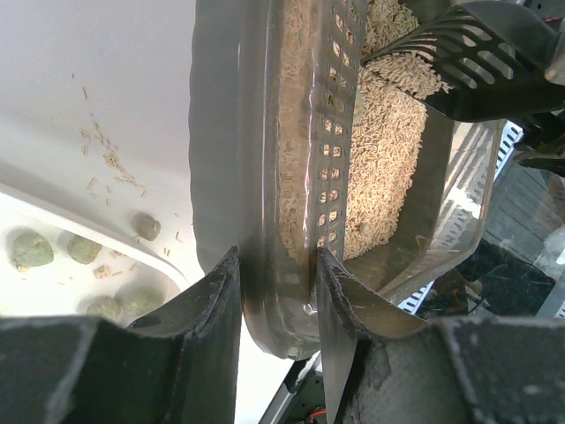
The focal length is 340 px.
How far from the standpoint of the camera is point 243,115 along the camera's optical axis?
11.9 centimetres

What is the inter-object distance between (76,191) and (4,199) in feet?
0.281

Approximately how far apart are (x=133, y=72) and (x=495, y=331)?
349 millimetres

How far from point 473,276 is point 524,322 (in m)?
0.589

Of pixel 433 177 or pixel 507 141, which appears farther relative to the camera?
pixel 507 141

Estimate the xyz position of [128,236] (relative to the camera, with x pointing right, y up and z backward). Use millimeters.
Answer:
(-159, -24, -347)

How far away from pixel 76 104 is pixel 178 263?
0.182 metres

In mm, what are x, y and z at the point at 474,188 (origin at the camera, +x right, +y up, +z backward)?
(192, 24, -345)

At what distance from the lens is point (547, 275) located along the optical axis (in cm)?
62.5

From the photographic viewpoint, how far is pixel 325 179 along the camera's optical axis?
140mm

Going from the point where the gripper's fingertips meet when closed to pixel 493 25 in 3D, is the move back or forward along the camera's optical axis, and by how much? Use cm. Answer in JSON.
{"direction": "forward", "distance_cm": 2.4}

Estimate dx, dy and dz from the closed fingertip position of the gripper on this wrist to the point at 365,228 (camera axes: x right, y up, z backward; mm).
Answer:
(74, 4, -159)

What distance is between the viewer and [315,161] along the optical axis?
129 mm

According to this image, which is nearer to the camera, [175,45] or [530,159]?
[530,159]

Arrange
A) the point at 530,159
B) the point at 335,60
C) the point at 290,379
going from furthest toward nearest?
the point at 290,379
the point at 530,159
the point at 335,60

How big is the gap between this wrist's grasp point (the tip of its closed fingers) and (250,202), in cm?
3.7

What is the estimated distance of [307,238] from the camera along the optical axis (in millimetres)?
128

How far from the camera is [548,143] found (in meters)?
0.259

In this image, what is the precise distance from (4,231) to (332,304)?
34.8 centimetres

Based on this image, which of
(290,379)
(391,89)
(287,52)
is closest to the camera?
(287,52)

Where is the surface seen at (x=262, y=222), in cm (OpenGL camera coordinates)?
(-0.8, -0.3, -12.1)

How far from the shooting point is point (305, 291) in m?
0.094

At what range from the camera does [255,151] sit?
11.8cm

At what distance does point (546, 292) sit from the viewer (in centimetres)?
63.6

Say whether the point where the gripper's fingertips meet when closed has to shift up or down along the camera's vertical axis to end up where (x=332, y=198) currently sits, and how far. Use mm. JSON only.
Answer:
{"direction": "up", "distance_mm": 25}

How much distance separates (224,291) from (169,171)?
27.4 cm
